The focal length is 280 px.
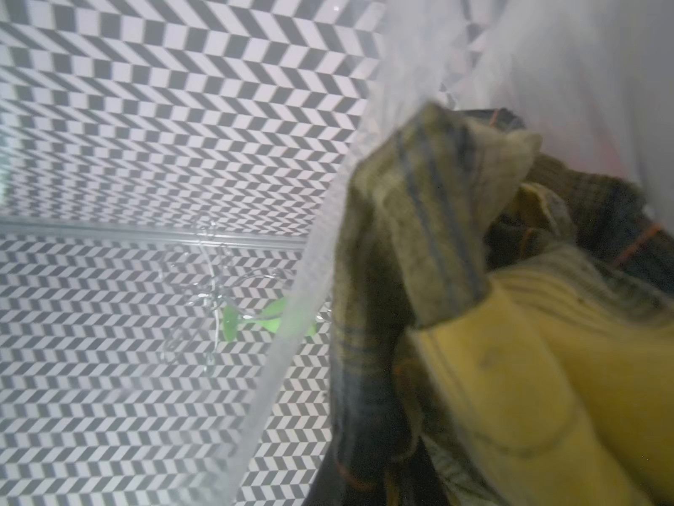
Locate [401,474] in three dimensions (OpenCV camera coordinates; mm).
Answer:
(15, 48, 66)

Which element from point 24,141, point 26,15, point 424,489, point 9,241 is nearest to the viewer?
point 424,489

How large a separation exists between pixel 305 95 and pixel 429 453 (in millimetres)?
380

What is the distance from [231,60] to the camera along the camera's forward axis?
316mm

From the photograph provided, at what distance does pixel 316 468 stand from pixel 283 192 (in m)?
0.556

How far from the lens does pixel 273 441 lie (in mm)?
647

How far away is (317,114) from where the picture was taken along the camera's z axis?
39.6 cm

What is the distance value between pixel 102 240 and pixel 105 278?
0.277ft

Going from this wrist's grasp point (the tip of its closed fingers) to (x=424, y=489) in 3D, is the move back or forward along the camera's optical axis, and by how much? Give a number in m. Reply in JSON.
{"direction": "back", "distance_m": 0.034}

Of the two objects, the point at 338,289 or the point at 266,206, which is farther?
the point at 266,206

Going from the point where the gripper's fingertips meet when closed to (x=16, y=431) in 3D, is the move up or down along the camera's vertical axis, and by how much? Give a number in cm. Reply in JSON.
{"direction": "down", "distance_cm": 26.0}

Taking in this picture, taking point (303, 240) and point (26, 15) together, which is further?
point (303, 240)

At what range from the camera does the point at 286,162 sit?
0.492 meters

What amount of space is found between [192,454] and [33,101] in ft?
2.064

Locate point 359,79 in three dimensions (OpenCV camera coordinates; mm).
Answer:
(27, -196, 345)

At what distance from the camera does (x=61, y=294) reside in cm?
60.6

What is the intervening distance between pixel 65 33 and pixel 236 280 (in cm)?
50.8

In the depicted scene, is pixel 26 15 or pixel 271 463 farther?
pixel 271 463

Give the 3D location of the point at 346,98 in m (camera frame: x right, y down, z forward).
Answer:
(0.012, -0.187, 0.370)

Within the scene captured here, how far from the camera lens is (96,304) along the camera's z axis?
618 mm

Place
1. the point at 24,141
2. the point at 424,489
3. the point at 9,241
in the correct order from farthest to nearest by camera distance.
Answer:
1. the point at 9,241
2. the point at 24,141
3. the point at 424,489

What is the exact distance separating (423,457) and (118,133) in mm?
525

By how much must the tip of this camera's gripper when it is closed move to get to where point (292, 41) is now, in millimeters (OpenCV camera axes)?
(-51, -258, 205)

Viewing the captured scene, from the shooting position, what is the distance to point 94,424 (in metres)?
0.563

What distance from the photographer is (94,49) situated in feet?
0.971

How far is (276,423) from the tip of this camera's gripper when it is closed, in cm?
66.5

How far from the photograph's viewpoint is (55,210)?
60.5 centimetres
